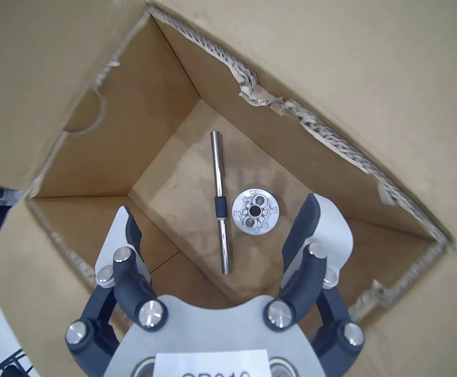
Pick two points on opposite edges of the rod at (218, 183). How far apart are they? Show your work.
Actual span: about 22.5 cm
Opposite edges: (214, 131), (227, 273)
Apparent span = sqrt((227 - 214)^2 + (273 - 131)^2) = 143 px
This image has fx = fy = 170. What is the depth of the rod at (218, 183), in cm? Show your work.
Distance = focal length * actual span / apparent span = 170 * 22.5 / 143 = 26.7 cm
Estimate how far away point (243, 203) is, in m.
0.258
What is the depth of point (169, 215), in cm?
30.0
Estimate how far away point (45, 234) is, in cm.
16.4
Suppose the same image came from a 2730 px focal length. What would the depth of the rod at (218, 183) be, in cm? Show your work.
Distance = focal length * actual span / apparent span = 2730 * 22.5 / 143 = 429.5 cm
